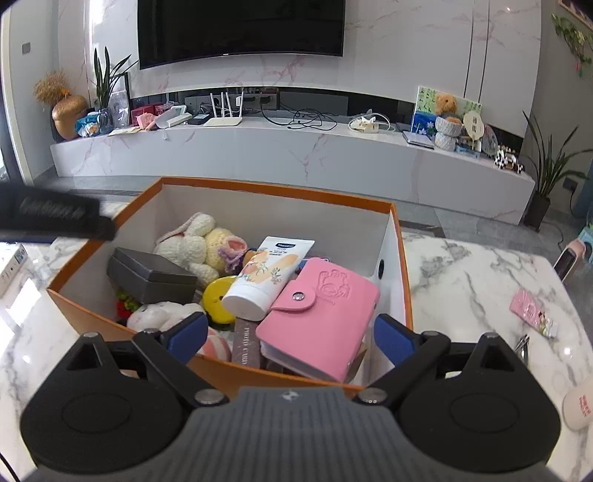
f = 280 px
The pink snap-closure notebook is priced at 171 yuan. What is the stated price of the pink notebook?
171 yuan

Compute the depth of the white plush @ x=159, y=313 in camera coordinates. In inches, please. Answer in JSON.
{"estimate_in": 8.4}

Find the depth of the spot at pixel x=412, y=373. In inches, please. Answer in JSON.
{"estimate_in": 2.6}

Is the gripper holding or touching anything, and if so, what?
The gripper appears to be positioned at the open box, but it is not visibly grasping any item.

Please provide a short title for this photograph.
Box of Assorted Items on a Marble Table

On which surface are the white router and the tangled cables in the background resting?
On the long marble console

how far is it the marble bench @ x=481, y=274 to the white plush @ x=159, y=313
In inches, please. Answer in JSON.
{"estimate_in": 17.6}

Identify the one closer to the camera: the spot at pixel x=104, y=249 or the marble bench @ x=481, y=274. Answer in JSON.
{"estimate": "spot at pixel x=104, y=249"}

